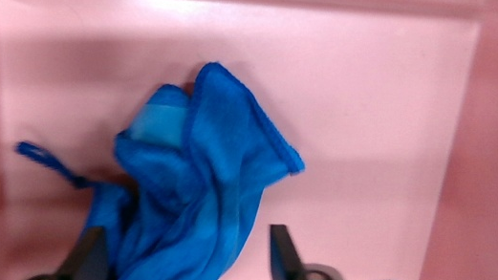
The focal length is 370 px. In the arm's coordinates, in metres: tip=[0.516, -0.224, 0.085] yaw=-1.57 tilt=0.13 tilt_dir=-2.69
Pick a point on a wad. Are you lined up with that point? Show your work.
Wad: at (201, 179)
Going straight down, the gripper lands at: (186, 182)
Offset right in the picture ≈ 0.009 m
Offset up in the picture ≈ 0.001 m
Picture right, in the arm's axes = (cos(yaw), sin(yaw)) = (cos(-1.57), sin(-1.57)) = (0.001, -1.000)
Picture up, in the arm's axes = (-sin(yaw), cos(yaw)) = (1.000, 0.001)
Move = offset right * picture right + offset up * picture up = 0.009 * (0.001, -1.000) + 0.001 * (1.000, 0.001) = (0.001, -0.009) m
Target = tip + move = (0.516, -0.224) + (0.001, -0.009) = (0.517, -0.233) m
Distance to move = sqrt(0.001^2 + (-0.009)^2) = 0.009 m
Lined up (within 0.02 m)? 0.009 < 0.02, so yes
